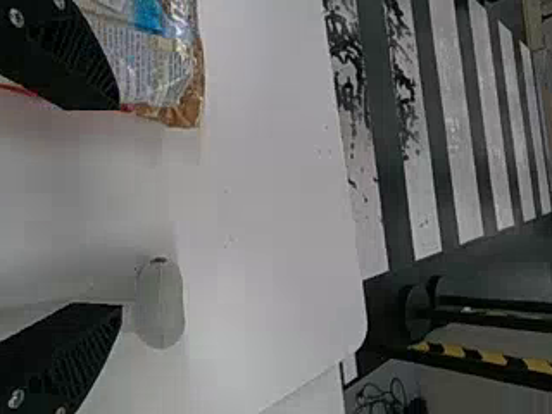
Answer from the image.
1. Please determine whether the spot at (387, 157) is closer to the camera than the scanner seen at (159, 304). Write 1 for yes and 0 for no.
0
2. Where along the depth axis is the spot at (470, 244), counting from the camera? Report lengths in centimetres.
299.6
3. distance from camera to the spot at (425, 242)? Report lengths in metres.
2.450
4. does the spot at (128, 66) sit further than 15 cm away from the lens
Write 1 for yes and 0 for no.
1
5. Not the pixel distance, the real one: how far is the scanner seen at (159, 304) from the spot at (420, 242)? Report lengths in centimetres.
234.7
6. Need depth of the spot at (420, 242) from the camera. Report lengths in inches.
94.4
